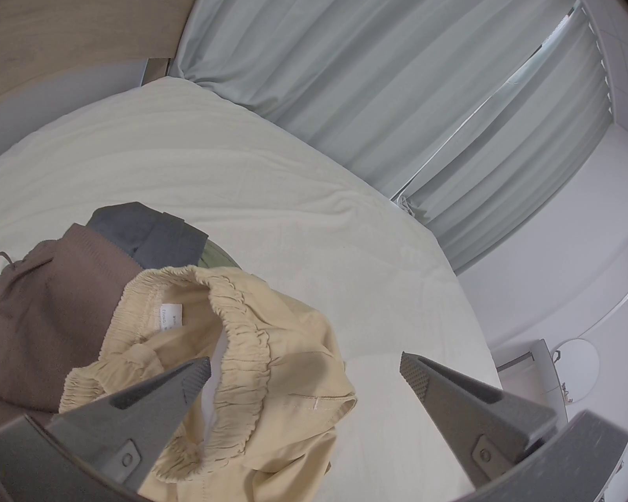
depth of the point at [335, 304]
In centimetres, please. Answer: 37 centimetres
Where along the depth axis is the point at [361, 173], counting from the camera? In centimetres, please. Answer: 116 centimetres
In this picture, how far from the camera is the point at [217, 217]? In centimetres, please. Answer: 32 centimetres
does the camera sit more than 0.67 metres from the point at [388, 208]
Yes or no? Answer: yes
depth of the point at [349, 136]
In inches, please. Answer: 39 inches
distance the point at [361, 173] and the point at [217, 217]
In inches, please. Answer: 41 inches
